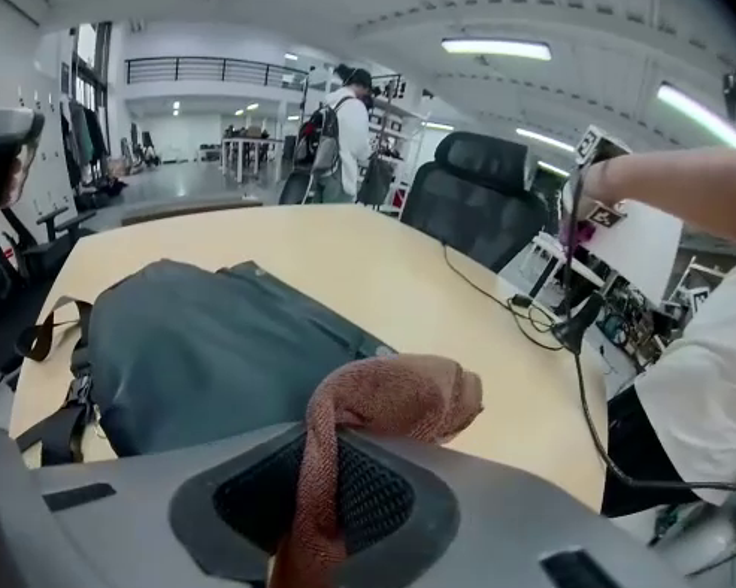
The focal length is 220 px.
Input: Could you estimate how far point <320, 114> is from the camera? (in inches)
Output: About 48.1 in.
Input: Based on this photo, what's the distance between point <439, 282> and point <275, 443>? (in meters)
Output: They're about 0.475 m apart.
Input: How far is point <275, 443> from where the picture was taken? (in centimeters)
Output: About 7.3 cm.
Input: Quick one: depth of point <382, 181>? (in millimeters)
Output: Somewhere near 2055 mm.
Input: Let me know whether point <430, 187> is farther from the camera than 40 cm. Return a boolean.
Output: true
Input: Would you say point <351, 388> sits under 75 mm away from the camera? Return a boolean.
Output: false
